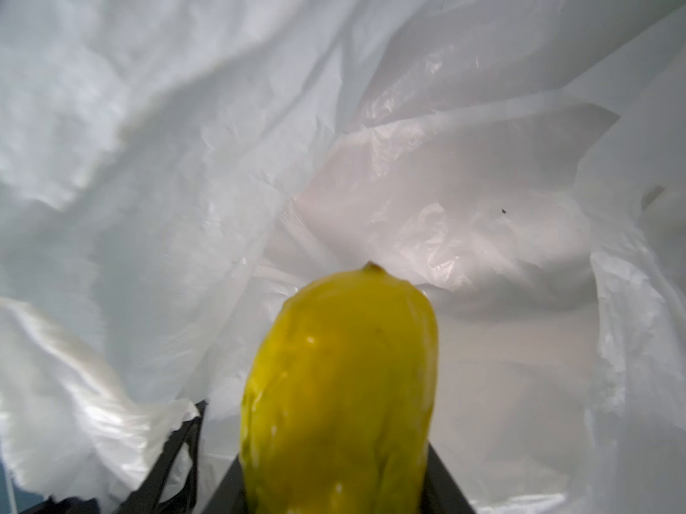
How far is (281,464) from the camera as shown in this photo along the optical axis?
6.6cm

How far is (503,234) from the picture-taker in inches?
9.56

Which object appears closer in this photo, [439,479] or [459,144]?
[439,479]

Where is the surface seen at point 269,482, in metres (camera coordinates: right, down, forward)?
(-0.017, 0.050, 0.065)

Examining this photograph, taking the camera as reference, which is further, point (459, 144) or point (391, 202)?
point (391, 202)

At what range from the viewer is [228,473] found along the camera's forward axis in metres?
0.069

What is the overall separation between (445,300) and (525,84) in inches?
6.73

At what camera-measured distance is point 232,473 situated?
0.068 meters

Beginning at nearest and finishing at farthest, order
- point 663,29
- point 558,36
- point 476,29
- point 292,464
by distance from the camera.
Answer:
1. point 292,464
2. point 663,29
3. point 558,36
4. point 476,29

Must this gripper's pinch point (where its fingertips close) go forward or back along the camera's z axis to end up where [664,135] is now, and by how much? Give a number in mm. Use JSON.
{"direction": "forward", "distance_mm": 98}

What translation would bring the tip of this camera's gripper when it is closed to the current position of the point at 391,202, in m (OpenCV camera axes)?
(0.053, -0.104, 0.202)

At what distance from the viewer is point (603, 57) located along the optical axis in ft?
0.666

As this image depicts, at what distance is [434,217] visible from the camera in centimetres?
27.2

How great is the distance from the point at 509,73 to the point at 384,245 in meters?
0.163

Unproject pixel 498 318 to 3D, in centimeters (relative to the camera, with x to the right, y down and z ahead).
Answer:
(13.1, 4.9, 25.0)

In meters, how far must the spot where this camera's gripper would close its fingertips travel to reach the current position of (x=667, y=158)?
0.252

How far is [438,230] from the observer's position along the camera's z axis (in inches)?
10.68

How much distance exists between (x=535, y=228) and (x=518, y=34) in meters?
0.136

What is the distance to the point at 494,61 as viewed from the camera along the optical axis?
0.237 m

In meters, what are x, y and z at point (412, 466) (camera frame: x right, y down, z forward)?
(0.017, 0.049, 0.072)

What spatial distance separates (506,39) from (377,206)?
0.511ft

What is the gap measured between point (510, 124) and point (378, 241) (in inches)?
5.59

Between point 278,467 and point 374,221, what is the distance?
0.257 m

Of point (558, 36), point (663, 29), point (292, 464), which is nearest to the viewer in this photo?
point (292, 464)

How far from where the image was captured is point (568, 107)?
214mm
